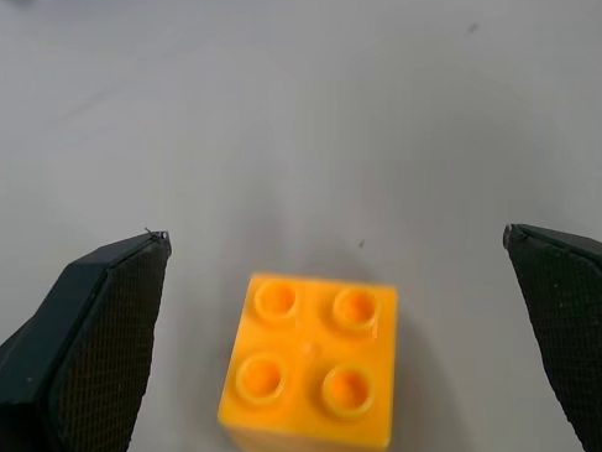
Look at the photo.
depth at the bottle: Not in frame.
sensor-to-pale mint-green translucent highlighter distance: Can't see any pale mint-green translucent highlighter.
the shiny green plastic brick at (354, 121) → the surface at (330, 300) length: Shiny green plastic brick not visible.
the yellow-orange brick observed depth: 0.107 metres.
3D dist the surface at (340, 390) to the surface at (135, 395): 0.045 metres.
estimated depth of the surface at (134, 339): 0.079 metres.
